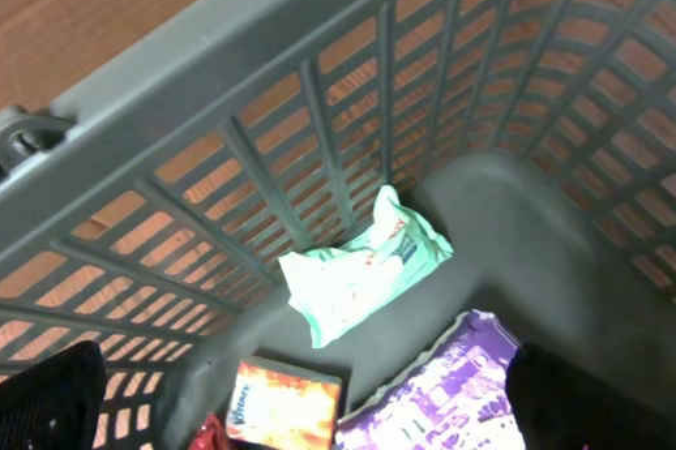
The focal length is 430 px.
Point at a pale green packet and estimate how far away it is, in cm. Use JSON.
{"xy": [345, 281], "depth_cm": 29.5}
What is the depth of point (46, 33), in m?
0.216
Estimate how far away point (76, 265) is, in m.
0.159
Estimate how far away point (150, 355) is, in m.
0.279
